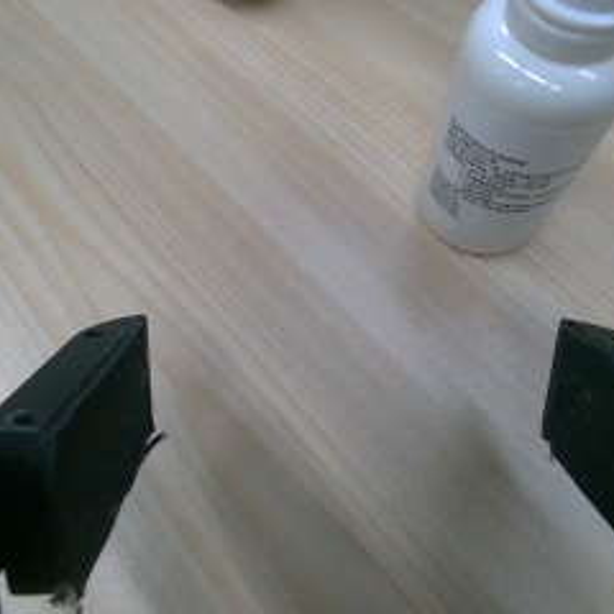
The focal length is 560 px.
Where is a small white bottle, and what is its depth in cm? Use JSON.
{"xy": [525, 121], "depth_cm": 9.3}
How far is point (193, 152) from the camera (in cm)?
14.7
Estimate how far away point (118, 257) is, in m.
0.136
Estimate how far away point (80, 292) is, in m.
0.132
